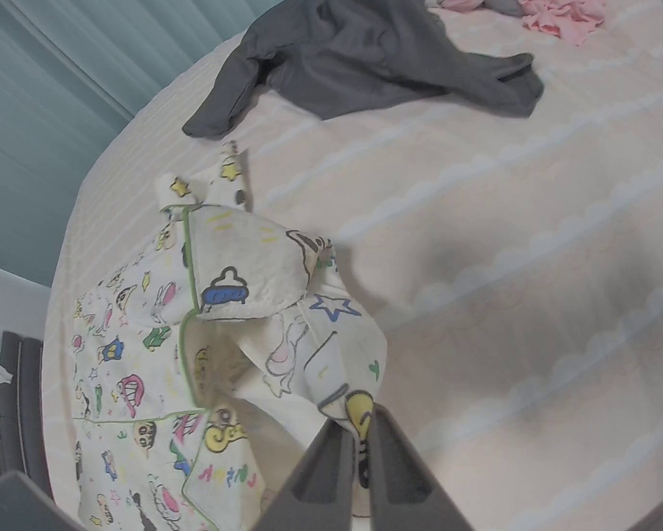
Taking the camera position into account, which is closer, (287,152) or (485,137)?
(485,137)

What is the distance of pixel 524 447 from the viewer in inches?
3.77

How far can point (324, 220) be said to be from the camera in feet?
0.667

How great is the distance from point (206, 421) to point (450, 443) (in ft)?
0.559

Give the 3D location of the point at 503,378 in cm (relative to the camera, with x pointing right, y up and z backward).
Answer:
(9.9, -6.5, -11.6)

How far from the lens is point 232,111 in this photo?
1.058ft

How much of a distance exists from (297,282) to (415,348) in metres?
0.084

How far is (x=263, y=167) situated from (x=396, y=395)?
0.832 ft

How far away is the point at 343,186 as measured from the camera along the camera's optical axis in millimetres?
209

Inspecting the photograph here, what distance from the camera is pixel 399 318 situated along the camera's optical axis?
0.153 metres

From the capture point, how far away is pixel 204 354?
126 millimetres

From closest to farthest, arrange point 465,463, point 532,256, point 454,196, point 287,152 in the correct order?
point 465,463
point 532,256
point 454,196
point 287,152

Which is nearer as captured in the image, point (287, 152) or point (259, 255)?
point (259, 255)

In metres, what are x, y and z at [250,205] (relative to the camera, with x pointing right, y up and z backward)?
(-0.083, 0.061, -0.248)

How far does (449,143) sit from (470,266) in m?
0.111

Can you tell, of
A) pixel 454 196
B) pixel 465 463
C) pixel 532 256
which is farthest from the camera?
pixel 454 196

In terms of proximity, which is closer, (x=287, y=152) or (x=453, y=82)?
(x=453, y=82)

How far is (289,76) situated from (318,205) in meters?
0.198

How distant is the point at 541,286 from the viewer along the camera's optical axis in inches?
4.88

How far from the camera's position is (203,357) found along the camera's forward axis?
0.126 metres

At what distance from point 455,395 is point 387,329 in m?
0.058

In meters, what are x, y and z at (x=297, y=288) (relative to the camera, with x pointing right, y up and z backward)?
(-0.016, -0.011, -0.116)

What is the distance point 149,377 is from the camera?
0.676 feet
